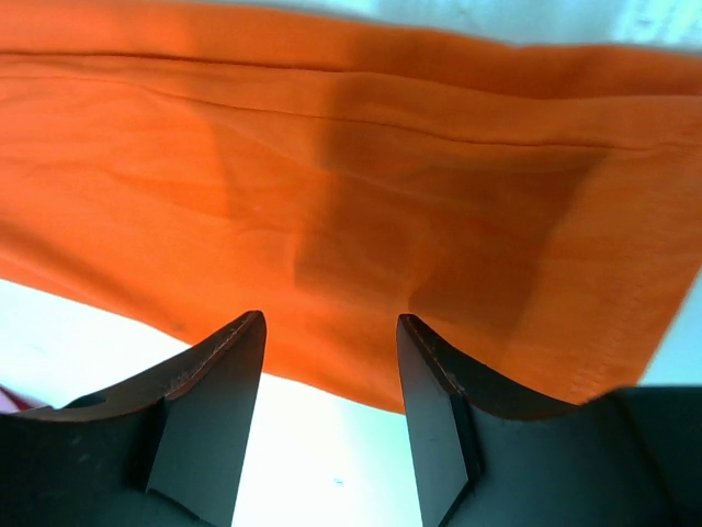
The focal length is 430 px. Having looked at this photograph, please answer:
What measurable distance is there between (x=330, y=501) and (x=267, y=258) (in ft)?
0.745

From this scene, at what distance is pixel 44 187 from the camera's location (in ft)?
0.647

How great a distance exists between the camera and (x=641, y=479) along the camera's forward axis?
0.117 feet

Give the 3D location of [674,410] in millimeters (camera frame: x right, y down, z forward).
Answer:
(26, 11, 34)

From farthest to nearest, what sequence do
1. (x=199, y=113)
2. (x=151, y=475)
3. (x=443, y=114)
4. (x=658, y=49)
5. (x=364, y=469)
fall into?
(x=364, y=469) > (x=199, y=113) > (x=443, y=114) > (x=658, y=49) > (x=151, y=475)

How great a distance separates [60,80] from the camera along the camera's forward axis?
0.158 metres

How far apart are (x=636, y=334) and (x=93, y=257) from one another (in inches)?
9.07

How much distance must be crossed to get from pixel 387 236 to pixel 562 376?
0.262 ft

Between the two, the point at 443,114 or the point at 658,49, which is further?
the point at 443,114

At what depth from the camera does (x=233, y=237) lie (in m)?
0.176

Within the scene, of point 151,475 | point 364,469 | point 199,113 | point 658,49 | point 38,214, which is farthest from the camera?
point 364,469

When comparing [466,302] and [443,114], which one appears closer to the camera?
[443,114]

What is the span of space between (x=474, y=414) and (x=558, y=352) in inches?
3.83

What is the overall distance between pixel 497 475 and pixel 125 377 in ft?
1.057

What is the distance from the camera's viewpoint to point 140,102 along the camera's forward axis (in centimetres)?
15.3

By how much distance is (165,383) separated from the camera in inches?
3.28

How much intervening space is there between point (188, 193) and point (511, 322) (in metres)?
0.132

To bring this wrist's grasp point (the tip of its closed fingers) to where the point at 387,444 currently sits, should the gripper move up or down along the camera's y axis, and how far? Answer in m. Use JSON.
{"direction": "down", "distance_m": 0.079}

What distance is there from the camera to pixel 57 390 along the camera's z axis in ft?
1.325

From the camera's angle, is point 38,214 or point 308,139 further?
point 38,214

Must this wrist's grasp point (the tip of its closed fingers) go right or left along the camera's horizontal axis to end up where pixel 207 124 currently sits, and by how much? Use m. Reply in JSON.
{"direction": "left", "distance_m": 0.043}

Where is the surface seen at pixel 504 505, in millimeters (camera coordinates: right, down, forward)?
(23, 35, 63)

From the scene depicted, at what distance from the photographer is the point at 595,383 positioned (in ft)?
0.484

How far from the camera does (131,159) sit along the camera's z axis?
0.171m

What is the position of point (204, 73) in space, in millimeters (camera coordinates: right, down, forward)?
(-45, -63, 136)

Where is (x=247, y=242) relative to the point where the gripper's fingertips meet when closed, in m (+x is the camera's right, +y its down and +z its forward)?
(-0.035, -0.028, 0.026)

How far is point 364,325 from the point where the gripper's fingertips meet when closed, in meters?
0.030
